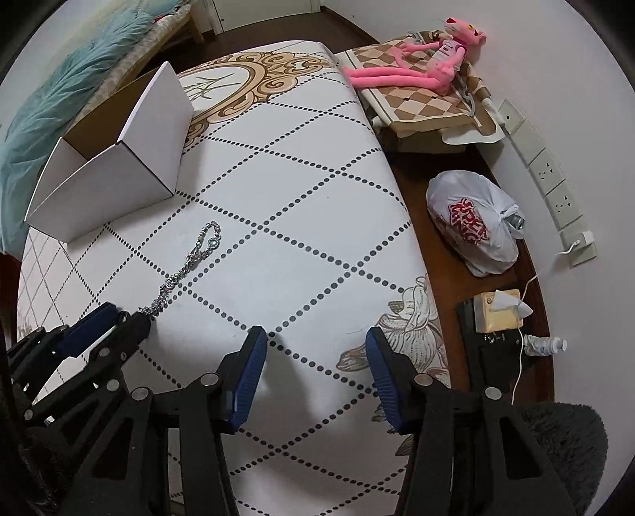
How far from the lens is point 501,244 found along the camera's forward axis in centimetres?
42.8

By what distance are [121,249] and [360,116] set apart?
0.23 metres

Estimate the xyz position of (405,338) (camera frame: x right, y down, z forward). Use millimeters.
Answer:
(48, 37, 123)

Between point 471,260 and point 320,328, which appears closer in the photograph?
point 320,328

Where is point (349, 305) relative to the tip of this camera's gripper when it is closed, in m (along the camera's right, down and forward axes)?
(0.017, -0.017, 0.003)

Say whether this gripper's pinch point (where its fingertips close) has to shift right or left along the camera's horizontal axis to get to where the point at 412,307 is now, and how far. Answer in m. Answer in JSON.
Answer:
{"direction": "right", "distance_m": 0.053}

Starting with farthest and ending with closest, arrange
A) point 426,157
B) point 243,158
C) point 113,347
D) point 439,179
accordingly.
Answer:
point 426,157 → point 439,179 → point 243,158 → point 113,347

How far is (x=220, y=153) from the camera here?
0.17 metres

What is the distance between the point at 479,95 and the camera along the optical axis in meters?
0.43

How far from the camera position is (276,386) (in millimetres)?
123

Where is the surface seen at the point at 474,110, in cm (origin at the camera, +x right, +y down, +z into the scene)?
(43.1, -43.2, 45.2)

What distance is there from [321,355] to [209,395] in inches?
2.78

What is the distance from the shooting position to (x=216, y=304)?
0.14 m

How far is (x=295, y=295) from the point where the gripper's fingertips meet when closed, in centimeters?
2.6

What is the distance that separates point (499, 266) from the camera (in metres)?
0.49

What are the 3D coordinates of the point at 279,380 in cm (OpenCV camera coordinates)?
(-2.0, 6.0, 12.3)

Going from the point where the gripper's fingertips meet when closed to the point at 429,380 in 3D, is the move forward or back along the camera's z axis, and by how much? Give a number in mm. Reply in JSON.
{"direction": "back", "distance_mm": 60}

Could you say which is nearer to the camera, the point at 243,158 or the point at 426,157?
the point at 243,158

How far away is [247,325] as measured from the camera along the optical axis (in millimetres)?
133

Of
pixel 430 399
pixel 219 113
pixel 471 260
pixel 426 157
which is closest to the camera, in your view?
pixel 430 399

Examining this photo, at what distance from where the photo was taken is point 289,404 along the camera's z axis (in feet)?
0.39

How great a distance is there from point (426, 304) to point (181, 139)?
232mm

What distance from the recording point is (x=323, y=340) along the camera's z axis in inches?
5.03

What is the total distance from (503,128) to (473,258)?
379 millimetres

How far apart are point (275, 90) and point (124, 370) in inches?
10.94

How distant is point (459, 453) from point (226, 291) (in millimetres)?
139
